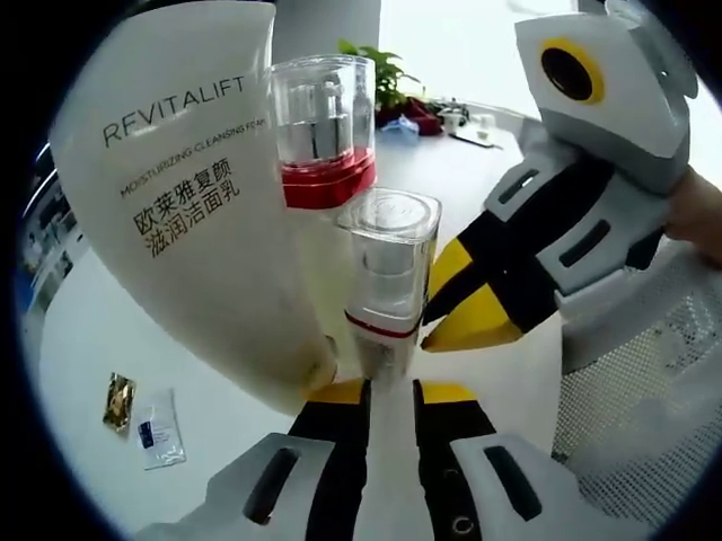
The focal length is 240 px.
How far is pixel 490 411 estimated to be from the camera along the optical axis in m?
0.131

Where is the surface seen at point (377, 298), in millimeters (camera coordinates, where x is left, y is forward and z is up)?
(2, 74, -6)

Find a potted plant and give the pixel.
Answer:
(379, 62)

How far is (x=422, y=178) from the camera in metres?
0.395

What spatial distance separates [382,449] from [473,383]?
0.075m

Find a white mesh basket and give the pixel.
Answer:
(649, 382)

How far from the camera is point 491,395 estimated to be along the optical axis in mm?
139

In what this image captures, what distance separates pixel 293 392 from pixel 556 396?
180 millimetres

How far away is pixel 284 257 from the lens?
0.063 metres

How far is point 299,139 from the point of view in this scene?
6.0 centimetres

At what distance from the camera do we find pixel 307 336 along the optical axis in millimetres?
85

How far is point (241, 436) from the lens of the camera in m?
0.110

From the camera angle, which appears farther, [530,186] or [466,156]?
[466,156]

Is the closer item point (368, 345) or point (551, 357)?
point (368, 345)

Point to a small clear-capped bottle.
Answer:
(387, 276)

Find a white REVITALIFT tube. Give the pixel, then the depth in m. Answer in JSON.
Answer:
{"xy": [186, 214], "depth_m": 0.031}

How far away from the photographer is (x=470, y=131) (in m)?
0.902

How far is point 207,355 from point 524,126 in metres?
1.437

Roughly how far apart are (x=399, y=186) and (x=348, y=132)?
31.4 cm

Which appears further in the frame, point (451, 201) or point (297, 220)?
point (451, 201)

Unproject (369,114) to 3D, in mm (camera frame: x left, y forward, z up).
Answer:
(6, 73, 60)
